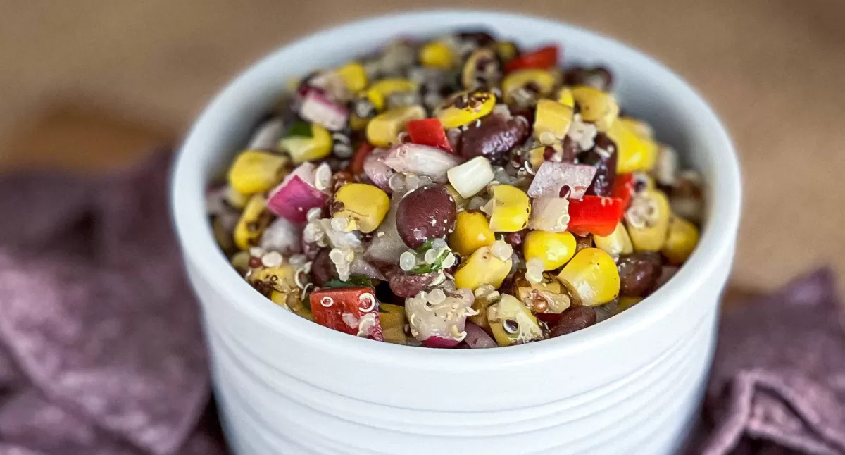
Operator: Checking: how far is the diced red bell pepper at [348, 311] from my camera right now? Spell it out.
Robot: Twenty-one centimetres.
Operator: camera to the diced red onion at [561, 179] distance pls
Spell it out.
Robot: Twenty-two centimetres.
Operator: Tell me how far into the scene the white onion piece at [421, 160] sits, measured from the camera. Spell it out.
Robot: Twenty-three centimetres.
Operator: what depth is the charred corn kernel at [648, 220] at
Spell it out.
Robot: Twenty-three centimetres.
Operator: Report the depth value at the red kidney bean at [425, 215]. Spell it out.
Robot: Twenty-one centimetres.
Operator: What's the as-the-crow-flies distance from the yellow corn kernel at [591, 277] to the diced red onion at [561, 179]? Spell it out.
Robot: Two centimetres.
